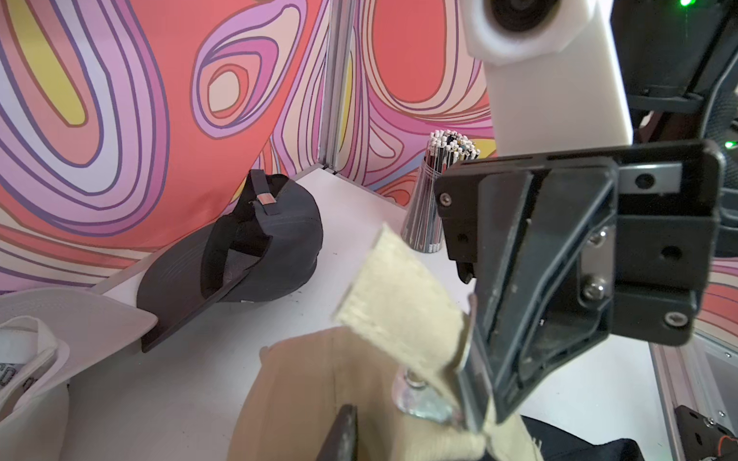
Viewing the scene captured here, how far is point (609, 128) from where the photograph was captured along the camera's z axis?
4.70 inches

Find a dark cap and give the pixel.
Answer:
[245,260]

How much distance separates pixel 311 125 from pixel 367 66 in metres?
0.167

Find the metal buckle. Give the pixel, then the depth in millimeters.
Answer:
(419, 403), 73 millimeters

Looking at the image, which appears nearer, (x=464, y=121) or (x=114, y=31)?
(x=114, y=31)

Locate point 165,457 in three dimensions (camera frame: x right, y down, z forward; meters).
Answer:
(-0.188, 0.198, 0.305)

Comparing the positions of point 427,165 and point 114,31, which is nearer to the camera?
point 114,31

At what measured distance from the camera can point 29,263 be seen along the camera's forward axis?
1.253 feet

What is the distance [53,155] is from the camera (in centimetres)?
36.5

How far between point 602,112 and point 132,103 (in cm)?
48.4

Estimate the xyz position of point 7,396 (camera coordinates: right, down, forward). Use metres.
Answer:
(-0.278, 0.120, 0.261)

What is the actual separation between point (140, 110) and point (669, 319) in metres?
0.528

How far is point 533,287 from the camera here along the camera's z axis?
0.093 metres

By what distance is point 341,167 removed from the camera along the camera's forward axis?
82.3cm

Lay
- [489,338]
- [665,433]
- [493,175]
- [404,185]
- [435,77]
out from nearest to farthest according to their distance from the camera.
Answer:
[489,338]
[493,175]
[665,433]
[435,77]
[404,185]

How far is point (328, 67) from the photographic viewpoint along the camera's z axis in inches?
27.60

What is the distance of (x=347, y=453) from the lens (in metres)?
0.075

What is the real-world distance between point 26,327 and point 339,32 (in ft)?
2.070

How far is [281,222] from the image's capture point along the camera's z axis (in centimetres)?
38.0
